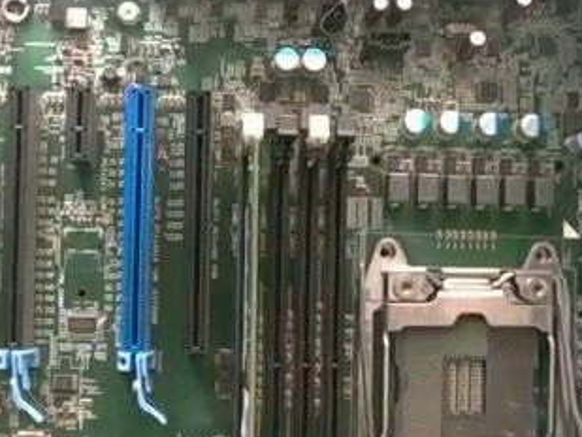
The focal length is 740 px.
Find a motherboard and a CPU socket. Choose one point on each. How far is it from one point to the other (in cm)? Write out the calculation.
Motherboard: pixel (307, 264), depth ≈ 25.9 cm
CPU socket: pixel (462, 370), depth ≈ 26.1 cm
Gap across the image ≈ 6.6 cm
Depth gap = 26.1 − 25.9 = 0.2 cm
Total distance = √(gap across the image² + depth gap²) = √(6.6² + 0.2²) = 6.6 cm
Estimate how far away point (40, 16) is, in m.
0.261
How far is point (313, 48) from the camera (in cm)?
25.5
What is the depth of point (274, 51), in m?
0.263
